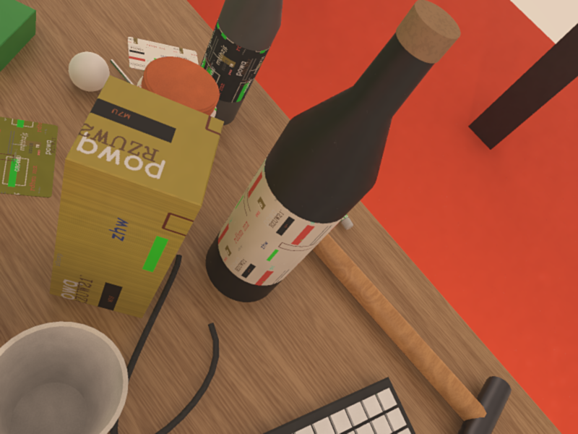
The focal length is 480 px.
[request] What depth does the camera see the spot at pixel <273, 123> at? Measure in m. Use a full sentence.
[reply] The distance from the camera to the spot at pixel <273, 123> comes out to 0.613 m.
[request] What is the Euclidean distance between the box at <129, 196> and the spot at pixel <357, 400>? Measure in m. Use a full sentence.
[reply] distance from the box at <129, 196> to the spot at pixel <357, 400> is roughly 0.291 m
[request] i need the depth for the ball at <88, 71>
Measure in m. Tell me briefly.
[reply] The ball at <88, 71> sits 0.483 m from the camera.
